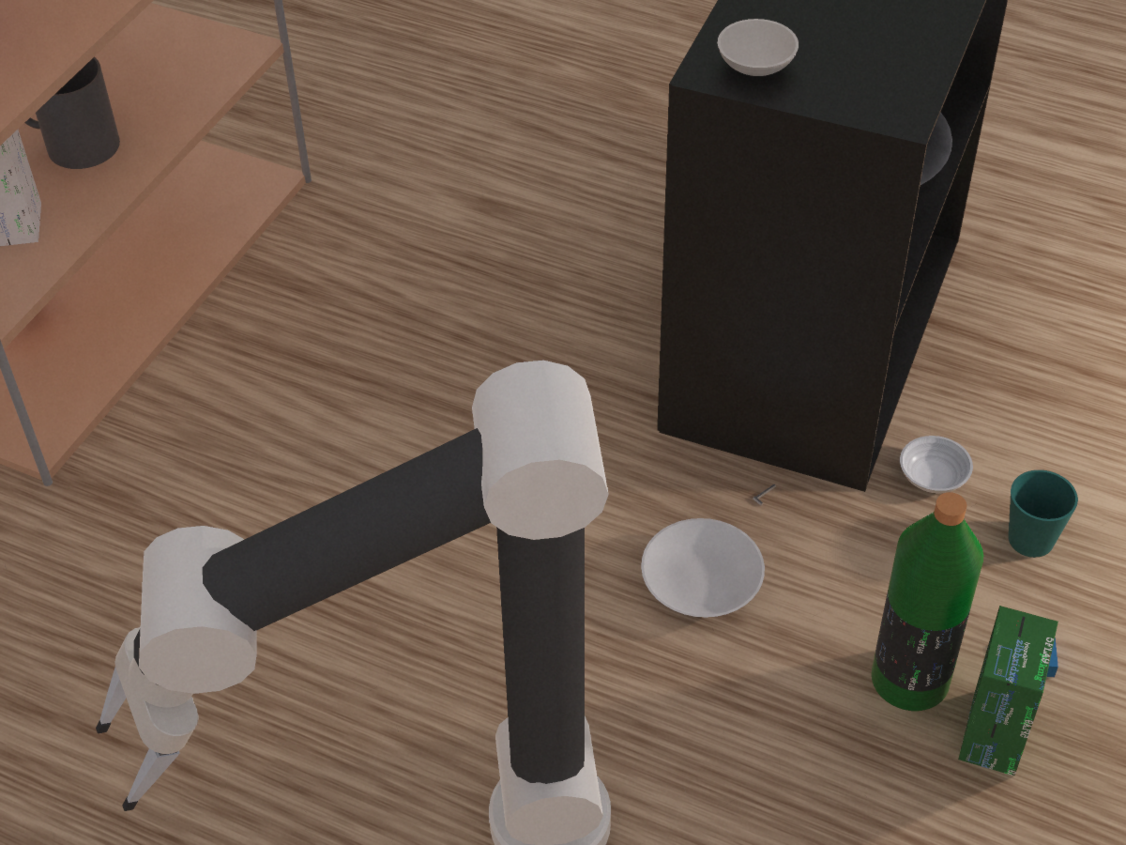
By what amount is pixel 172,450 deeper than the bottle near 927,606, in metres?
roughly 0.42 meters
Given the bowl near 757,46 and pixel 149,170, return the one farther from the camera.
pixel 149,170
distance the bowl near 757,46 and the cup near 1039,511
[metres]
roughly 0.67 meters
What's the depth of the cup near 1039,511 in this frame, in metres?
roughly 2.10 meters
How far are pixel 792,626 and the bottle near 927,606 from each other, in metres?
roughly 0.25 meters
